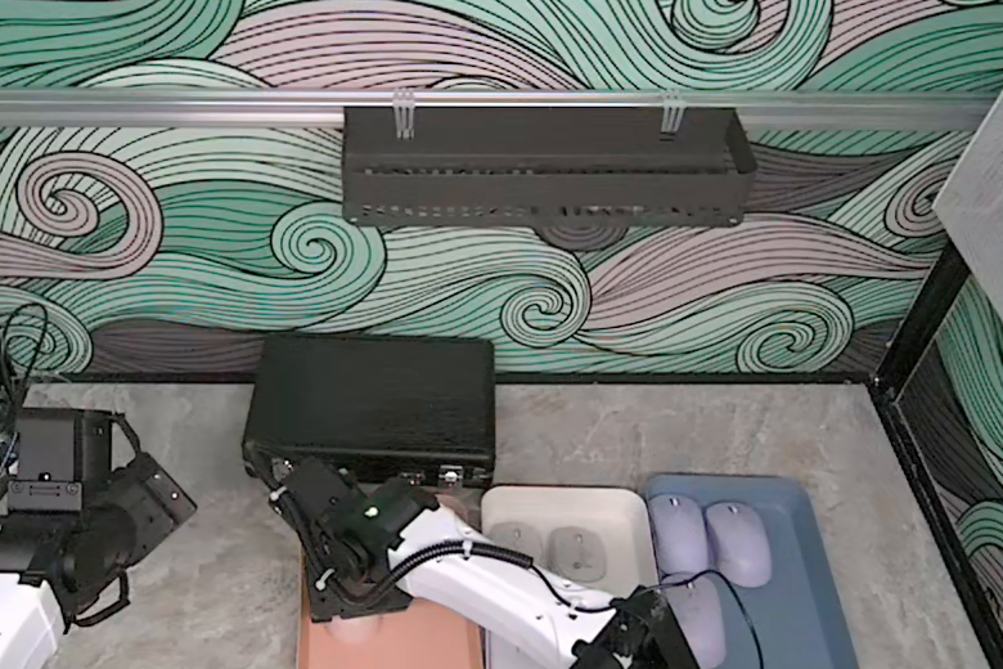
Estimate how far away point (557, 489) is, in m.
1.135
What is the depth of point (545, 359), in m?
1.254
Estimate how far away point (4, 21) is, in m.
0.934
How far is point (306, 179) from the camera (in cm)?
106.5
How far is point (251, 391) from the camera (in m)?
1.159
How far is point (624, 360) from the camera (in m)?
1.267
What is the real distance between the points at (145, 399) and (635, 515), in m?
0.636
